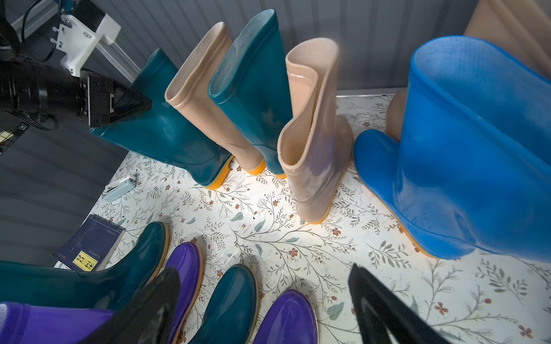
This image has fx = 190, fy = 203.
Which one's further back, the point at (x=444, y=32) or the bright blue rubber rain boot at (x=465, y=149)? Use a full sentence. Out of the point at (x=444, y=32) and the bright blue rubber rain boot at (x=465, y=149), the one further from the camera is the point at (x=444, y=32).
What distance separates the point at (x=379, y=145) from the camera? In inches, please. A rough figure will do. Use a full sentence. Measured from the camera, the point at (x=379, y=145) is 14 inches away.
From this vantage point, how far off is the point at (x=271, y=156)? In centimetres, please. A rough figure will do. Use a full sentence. The estimated depth of the point at (x=271, y=156) from the camera is 37 centimetres.
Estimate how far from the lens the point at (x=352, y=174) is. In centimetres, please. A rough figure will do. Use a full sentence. The z-distance from the camera to the point at (x=352, y=174) is 41 centimetres.
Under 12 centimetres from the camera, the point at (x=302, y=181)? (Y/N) N
